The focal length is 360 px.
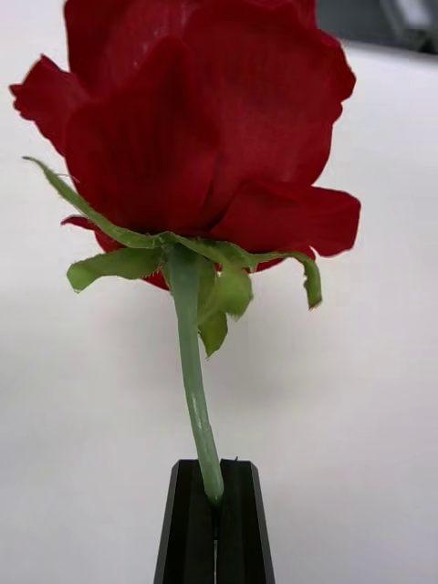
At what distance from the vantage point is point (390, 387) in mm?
234

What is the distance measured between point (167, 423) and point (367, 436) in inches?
4.88

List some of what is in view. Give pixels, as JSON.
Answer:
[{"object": "red flower", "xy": [197, 128]}]

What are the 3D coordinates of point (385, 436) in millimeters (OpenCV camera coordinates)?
(105, 90, 221)

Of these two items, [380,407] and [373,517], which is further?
[380,407]

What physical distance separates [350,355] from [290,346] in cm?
4.5

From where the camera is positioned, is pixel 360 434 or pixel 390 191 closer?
pixel 360 434

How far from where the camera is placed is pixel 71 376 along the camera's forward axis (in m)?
0.174

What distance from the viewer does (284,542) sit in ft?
0.593

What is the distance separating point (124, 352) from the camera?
186 mm

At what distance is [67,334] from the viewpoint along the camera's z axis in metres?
0.179

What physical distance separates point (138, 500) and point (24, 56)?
0.267 metres

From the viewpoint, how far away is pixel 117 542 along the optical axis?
0.158m

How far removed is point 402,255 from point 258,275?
131 millimetres

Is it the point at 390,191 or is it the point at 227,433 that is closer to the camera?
the point at 227,433

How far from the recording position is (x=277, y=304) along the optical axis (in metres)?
0.226

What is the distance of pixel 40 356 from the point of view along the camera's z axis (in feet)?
0.564

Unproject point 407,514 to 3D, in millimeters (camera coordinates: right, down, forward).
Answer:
(112, 131, 209)
